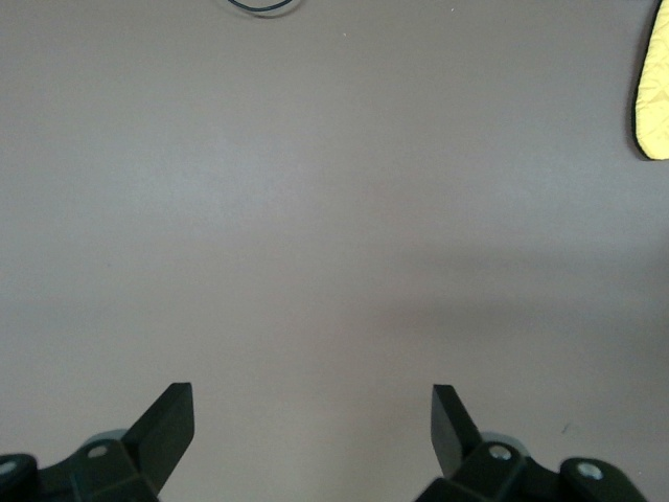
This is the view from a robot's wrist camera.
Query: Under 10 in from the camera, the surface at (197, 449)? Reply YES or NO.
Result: NO
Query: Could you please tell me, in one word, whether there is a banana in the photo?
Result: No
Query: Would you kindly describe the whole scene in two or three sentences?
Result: Two black gripper fingers reach in from the bottom of the view over a plain, pale grey surface. A yellow, quilted-looking item with a dark edge is partly visible at the upper right, and a thin dark curved strand, perhaps a cable or loop, shows at the top edge. The middle of the surface is empty.
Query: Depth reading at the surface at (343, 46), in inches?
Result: 22.7 in
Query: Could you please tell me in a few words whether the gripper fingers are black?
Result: Yes, they are black.
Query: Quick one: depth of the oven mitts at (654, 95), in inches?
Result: 22.3 in
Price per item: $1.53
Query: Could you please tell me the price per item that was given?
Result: $1.53 per item
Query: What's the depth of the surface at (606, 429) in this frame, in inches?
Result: 24.6 in
